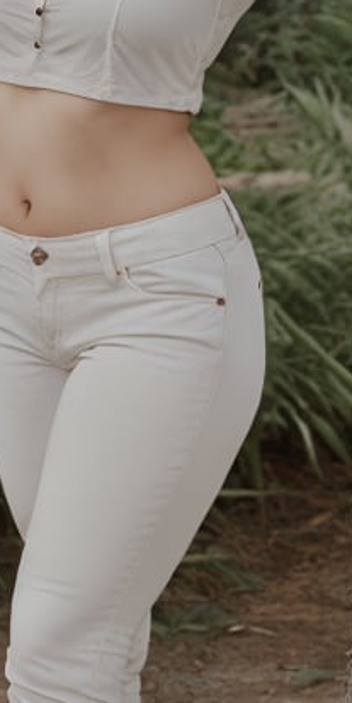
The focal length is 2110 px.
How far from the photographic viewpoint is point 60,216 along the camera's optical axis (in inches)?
115

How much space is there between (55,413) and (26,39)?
529 mm

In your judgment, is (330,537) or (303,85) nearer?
(330,537)

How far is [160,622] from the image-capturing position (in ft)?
19.4

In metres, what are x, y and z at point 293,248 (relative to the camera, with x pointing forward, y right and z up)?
(7.11, 0.39, 0.35)

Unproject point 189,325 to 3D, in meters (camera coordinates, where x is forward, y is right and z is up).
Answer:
(2.86, 0.02, 0.04)

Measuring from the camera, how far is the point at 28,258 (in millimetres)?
2941

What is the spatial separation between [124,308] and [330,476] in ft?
13.2

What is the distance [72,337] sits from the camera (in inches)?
115

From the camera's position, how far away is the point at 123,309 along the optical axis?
9.46 ft

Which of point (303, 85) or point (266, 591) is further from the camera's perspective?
point (303, 85)

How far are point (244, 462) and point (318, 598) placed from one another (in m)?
0.67

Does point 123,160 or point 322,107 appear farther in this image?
point 322,107

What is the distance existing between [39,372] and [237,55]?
24.6ft

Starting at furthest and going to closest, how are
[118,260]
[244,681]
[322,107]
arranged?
1. [322,107]
2. [244,681]
3. [118,260]

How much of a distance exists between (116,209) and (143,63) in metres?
0.21

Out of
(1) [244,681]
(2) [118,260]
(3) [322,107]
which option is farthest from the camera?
(3) [322,107]

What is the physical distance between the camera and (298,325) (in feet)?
22.5

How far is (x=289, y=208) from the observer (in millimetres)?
7580

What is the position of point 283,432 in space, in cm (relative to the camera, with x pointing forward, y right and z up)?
(691, 35, -26)

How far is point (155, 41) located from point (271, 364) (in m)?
3.79

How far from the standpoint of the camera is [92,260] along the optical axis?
2869 millimetres

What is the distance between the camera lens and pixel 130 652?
115 inches
